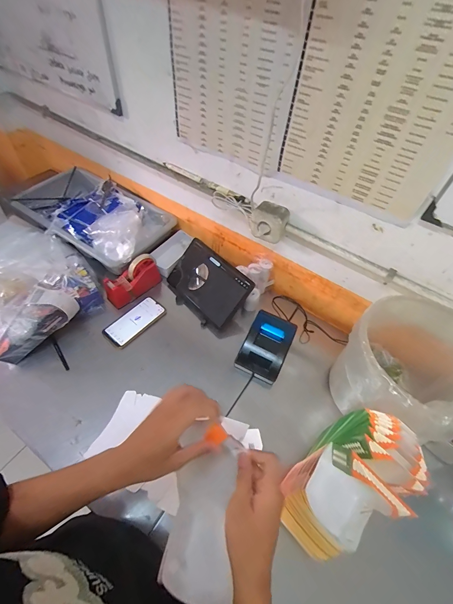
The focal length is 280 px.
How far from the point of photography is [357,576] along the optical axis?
979 mm

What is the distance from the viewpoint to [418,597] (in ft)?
2.801

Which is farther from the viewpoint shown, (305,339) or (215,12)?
(305,339)

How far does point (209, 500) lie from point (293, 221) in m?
0.605

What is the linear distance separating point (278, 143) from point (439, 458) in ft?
2.588

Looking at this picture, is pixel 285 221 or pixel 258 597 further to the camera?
pixel 285 221

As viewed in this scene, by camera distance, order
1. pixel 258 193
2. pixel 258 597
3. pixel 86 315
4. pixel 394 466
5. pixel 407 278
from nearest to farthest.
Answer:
pixel 258 597, pixel 394 466, pixel 407 278, pixel 258 193, pixel 86 315

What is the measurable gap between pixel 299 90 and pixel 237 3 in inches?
6.39

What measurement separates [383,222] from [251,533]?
1.888 ft

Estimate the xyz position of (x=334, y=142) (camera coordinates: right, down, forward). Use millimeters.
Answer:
(200, -295, 518)

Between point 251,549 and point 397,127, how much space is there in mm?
635

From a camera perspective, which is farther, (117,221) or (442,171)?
(117,221)

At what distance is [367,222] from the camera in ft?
1.932

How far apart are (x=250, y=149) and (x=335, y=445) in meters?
0.629

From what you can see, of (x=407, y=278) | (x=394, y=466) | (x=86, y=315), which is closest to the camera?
(x=394, y=466)

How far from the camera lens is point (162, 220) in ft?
3.003

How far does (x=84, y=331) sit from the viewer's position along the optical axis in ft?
2.552

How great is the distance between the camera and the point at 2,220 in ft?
3.251

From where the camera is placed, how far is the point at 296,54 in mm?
466

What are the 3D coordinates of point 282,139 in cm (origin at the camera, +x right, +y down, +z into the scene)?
(11.5, -33.2, 57.4)

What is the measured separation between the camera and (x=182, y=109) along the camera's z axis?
0.665 metres

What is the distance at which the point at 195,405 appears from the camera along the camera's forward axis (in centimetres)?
36.2

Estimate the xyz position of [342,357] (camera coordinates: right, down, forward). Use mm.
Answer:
(276, 133, 671)
